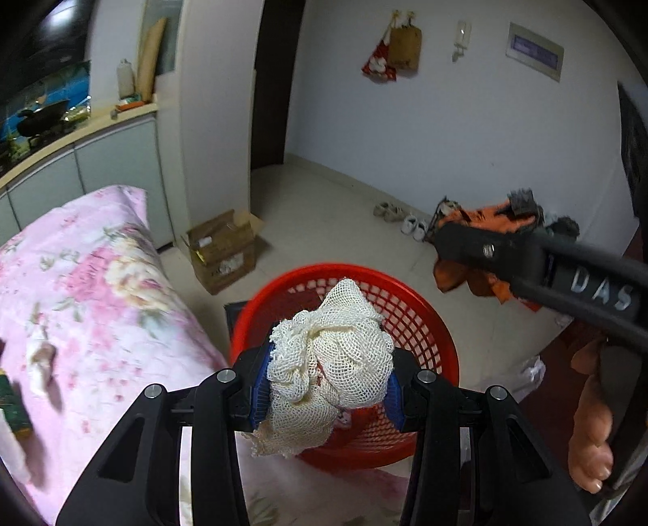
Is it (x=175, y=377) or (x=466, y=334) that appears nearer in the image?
(x=175, y=377)

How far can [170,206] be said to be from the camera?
1.002m

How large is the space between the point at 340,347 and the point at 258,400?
3.6cm

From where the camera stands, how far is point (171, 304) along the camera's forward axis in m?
0.194

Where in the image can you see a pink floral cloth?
[81, 283]

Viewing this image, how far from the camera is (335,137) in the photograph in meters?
1.846

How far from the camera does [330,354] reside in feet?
0.297

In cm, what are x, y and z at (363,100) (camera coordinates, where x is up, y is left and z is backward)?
(124.7, -29.4, -152.3)

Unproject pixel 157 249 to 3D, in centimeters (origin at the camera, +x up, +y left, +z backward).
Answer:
(10.4, 90.3, -114.1)

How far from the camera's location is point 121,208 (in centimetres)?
27.9

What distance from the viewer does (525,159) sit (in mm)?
1051

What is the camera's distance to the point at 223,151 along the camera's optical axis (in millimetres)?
838

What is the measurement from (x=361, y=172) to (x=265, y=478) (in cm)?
202.2

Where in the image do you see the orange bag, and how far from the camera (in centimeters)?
(481, 219), 11.4 centimeters

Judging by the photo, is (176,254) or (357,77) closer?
(176,254)

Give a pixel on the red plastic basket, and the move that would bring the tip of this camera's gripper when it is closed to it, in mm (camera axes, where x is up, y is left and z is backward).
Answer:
(429,320), offset (-20, -112, -113)

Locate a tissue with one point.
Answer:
(40, 360)

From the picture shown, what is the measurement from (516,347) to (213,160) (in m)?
1.716

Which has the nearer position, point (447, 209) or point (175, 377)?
point (175, 377)

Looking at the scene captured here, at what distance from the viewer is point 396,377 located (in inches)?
3.05

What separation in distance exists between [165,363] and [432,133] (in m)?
1.779
